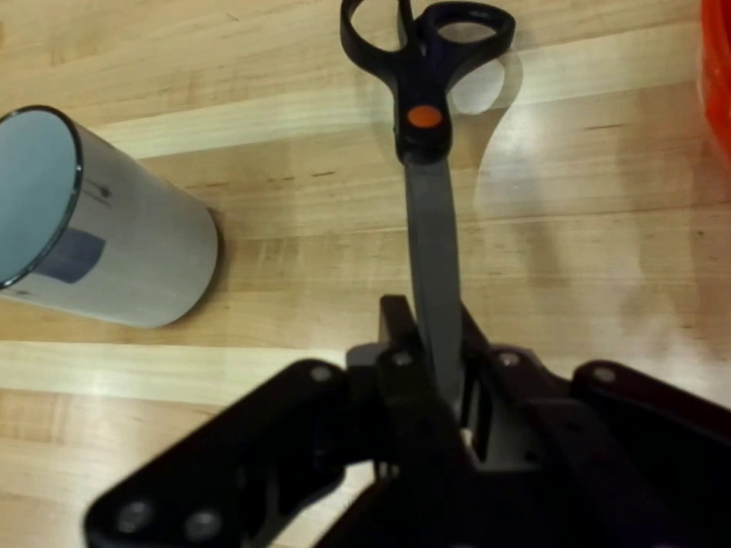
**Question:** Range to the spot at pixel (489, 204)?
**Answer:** about 23.6 cm

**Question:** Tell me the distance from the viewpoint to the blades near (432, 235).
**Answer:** about 15.2 cm

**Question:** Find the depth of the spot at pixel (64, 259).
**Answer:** about 18.9 cm

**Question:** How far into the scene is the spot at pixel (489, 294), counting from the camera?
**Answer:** about 22.7 cm

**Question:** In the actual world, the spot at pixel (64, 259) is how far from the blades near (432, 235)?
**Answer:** about 12.9 cm

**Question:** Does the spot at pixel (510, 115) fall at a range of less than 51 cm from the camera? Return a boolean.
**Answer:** true

